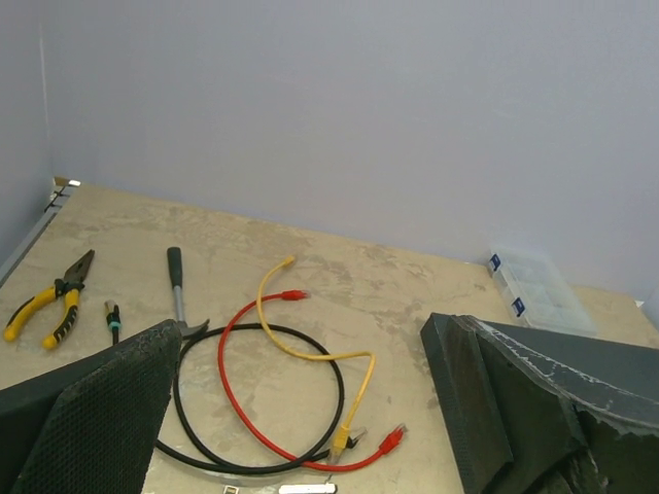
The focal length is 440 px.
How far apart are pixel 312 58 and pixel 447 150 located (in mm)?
260

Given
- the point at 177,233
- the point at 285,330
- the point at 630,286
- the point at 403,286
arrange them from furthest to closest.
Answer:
the point at 630,286 > the point at 403,286 > the point at 177,233 > the point at 285,330

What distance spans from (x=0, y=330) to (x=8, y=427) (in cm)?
51.6

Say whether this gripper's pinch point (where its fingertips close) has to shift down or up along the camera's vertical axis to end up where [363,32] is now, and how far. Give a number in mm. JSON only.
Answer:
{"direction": "up", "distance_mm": 320}

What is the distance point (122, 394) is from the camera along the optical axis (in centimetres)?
10.2

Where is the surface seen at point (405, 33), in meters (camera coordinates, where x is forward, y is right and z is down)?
(0.609, 0.105, -0.296)

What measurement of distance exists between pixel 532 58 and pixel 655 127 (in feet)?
0.862

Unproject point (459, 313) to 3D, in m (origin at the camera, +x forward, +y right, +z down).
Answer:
(0.727, 0.217, 0.110)

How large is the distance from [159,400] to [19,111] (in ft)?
2.009

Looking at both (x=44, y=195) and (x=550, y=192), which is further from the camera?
(x=550, y=192)

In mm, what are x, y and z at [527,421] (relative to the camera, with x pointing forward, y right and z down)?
(85, 39, 34)

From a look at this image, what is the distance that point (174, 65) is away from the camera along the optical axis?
0.624m

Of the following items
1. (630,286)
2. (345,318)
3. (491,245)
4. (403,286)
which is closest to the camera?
(345,318)

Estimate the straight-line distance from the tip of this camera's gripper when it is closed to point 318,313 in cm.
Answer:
49.6

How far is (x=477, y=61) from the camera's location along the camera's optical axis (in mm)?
634

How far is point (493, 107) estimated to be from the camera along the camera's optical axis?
0.677m

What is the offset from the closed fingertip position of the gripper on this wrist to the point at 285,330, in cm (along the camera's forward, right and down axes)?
(44.3, -5.5, 8.6)

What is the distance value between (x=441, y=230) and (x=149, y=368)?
0.744m

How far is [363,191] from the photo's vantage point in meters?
0.759

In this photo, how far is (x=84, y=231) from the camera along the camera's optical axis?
0.634m

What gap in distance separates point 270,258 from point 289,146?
180 millimetres

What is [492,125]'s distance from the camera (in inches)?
27.32

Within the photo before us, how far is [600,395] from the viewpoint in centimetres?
7.9

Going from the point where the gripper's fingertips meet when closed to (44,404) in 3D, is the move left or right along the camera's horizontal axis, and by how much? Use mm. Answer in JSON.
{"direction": "left", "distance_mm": 46}

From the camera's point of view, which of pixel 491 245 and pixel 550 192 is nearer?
pixel 550 192

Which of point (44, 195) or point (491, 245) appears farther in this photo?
point (491, 245)

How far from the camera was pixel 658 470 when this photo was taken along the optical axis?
5.1 cm
